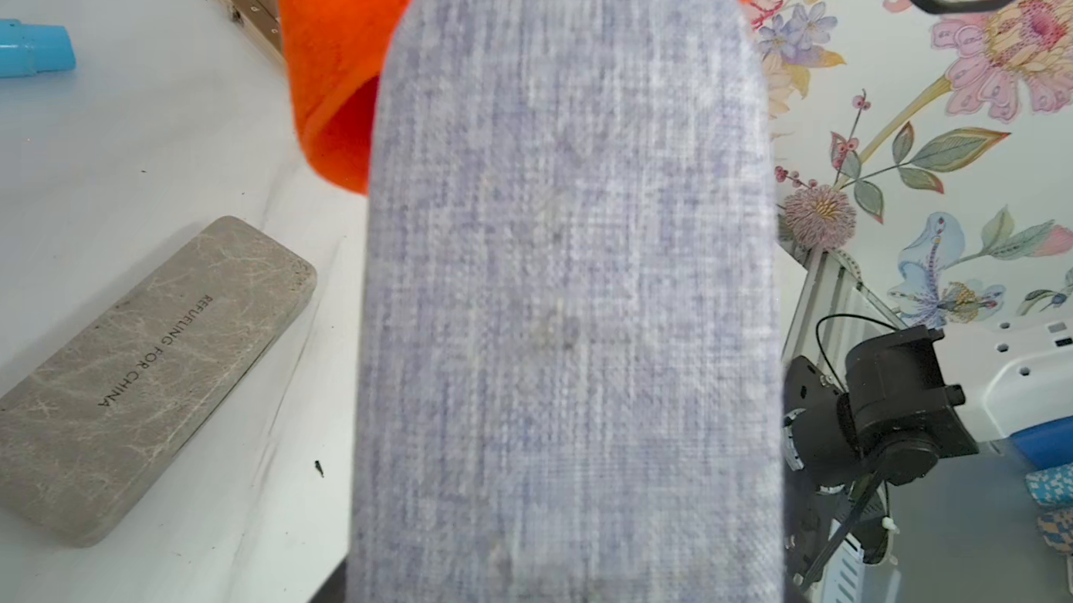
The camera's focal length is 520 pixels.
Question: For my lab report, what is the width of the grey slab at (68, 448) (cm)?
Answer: approximately 7 cm

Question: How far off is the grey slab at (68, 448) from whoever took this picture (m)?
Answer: approximately 0.23 m

